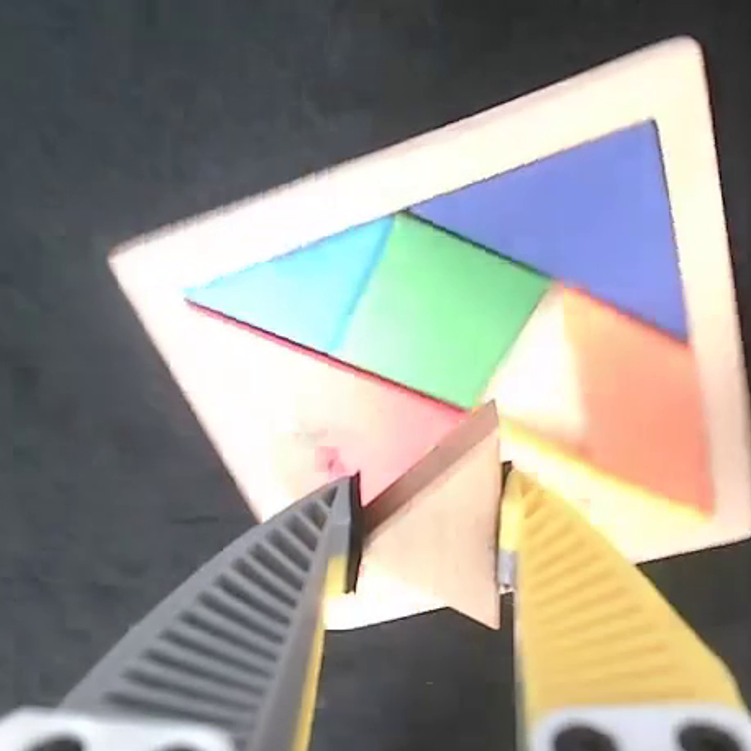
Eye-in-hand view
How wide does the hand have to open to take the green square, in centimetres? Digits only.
3.3
